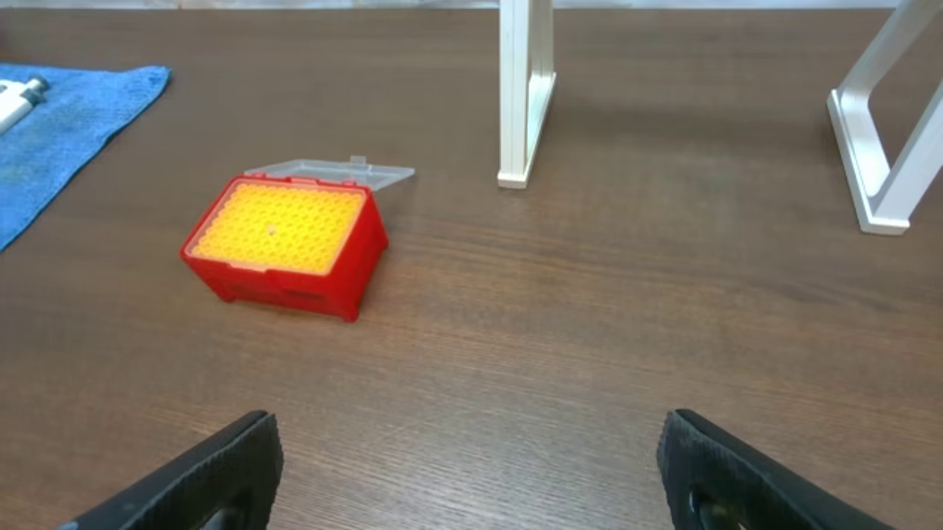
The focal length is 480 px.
gripper pushed 5 inches where it points... still short of the tip box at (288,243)? Answer in JSON. -> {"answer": true}
Give the lateral move that would center the gripper on the tip box. In inches, please. Answer in JSON. Positive means right. -> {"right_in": -5.2}
